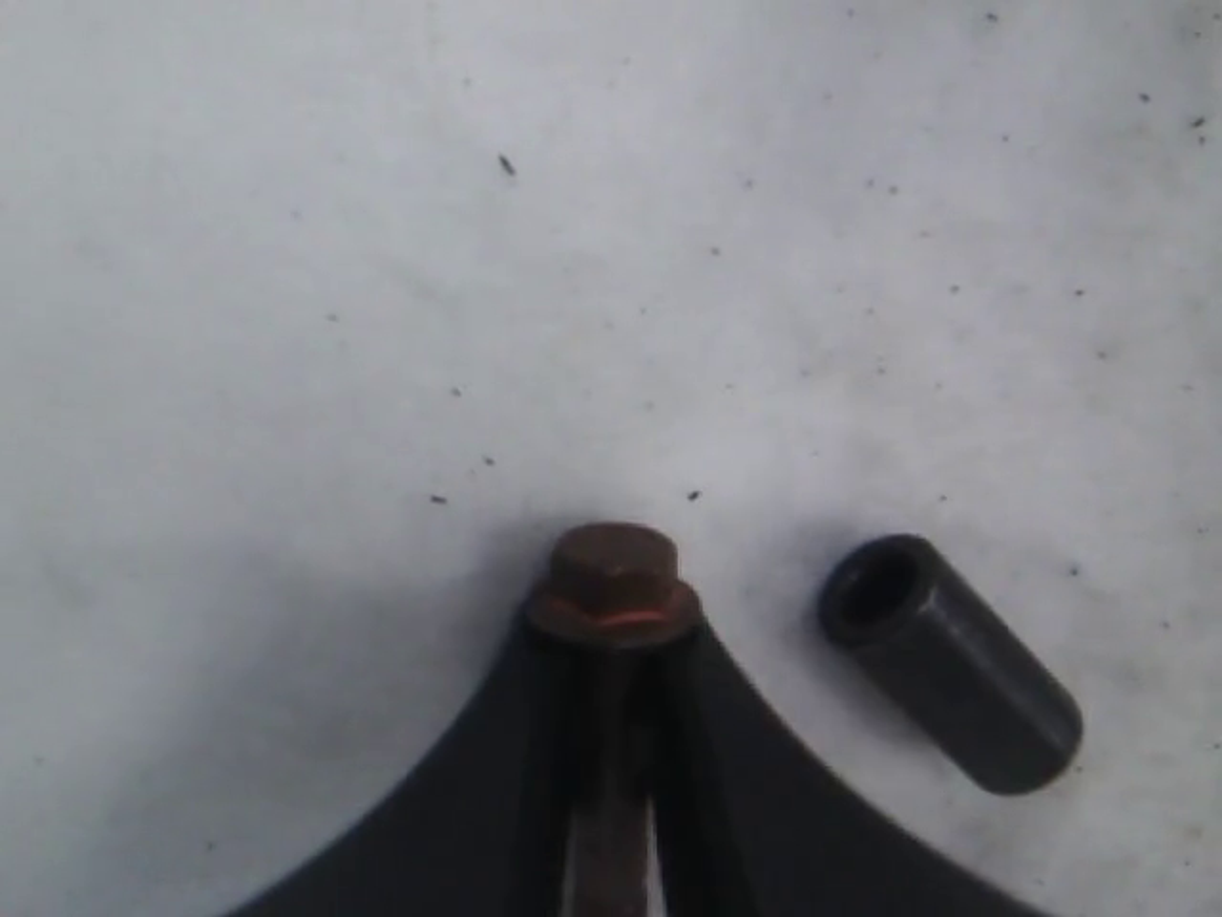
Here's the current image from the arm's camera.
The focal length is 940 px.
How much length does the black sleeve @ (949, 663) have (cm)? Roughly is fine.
4 cm.
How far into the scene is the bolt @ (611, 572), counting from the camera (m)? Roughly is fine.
0.10 m.
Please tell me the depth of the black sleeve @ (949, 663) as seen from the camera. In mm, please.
110 mm.
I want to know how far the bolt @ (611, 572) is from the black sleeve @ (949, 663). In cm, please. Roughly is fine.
4 cm.
